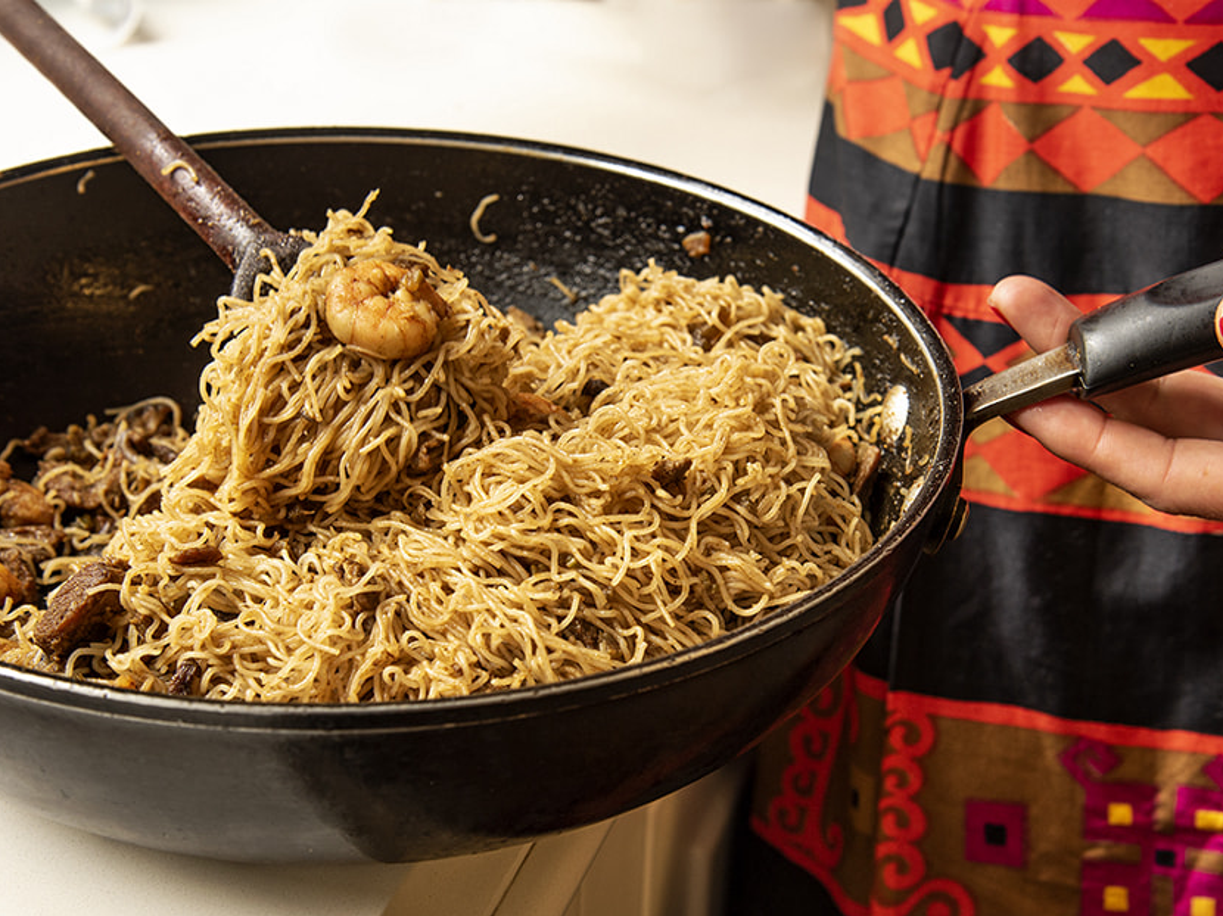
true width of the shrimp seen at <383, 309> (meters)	0.03
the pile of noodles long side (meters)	0.20
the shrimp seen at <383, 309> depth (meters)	0.49
